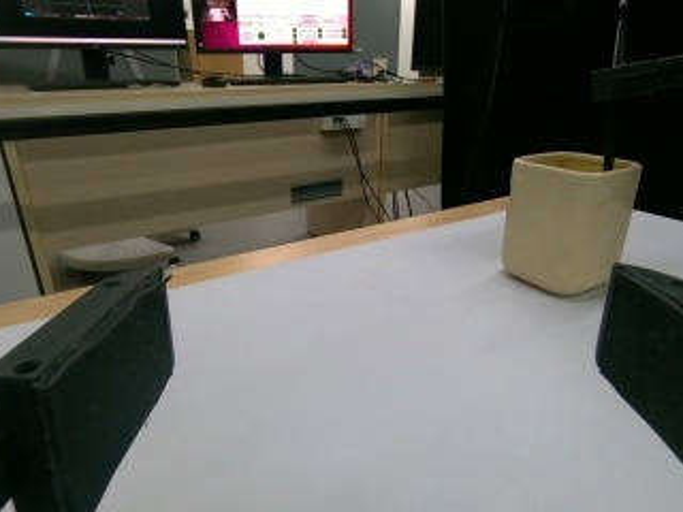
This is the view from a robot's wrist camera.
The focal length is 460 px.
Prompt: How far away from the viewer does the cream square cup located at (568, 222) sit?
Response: 372 mm

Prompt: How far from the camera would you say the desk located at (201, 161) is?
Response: 1432 mm

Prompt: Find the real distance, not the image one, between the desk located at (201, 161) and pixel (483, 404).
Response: 1324 mm

